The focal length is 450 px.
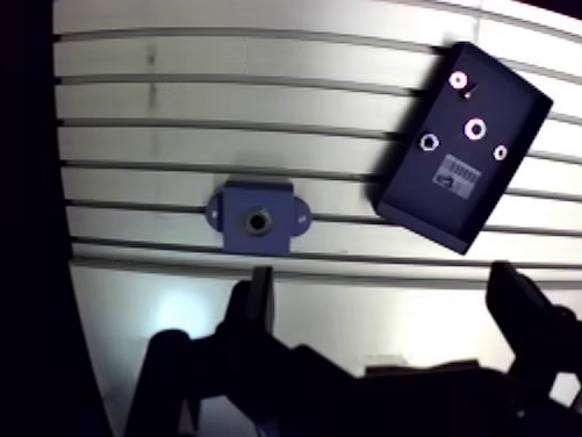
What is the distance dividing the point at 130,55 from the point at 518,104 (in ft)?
1.418

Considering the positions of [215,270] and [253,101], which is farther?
[215,270]

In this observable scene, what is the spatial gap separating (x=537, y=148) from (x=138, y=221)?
1.588ft

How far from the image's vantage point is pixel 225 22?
0.425m

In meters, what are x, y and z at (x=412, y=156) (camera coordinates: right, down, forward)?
(0.132, -0.068, 0.471)

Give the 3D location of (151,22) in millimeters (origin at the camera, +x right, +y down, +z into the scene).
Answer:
(-148, -207, 423)

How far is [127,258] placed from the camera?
53.2 cm

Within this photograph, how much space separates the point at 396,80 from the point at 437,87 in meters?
0.044

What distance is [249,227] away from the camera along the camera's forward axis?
1.588ft

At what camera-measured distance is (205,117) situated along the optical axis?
46.4 centimetres

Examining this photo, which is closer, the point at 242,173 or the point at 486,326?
the point at 242,173

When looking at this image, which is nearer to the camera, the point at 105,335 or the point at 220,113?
the point at 220,113

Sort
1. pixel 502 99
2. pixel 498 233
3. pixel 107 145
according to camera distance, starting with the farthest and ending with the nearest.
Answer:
1. pixel 498 233
2. pixel 107 145
3. pixel 502 99

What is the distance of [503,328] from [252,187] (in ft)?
1.161

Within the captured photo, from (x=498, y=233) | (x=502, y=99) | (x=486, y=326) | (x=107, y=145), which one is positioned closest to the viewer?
(x=502, y=99)

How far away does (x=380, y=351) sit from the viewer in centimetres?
56.8

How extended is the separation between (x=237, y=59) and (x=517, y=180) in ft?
1.150

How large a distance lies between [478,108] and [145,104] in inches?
14.28

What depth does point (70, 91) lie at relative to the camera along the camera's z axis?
1.474 ft

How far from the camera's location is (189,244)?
522 mm

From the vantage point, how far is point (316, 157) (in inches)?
18.91

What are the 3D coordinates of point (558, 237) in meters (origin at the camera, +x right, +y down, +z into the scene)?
(0.352, 0.025, 0.513)

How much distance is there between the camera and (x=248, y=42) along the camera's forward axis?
432 millimetres
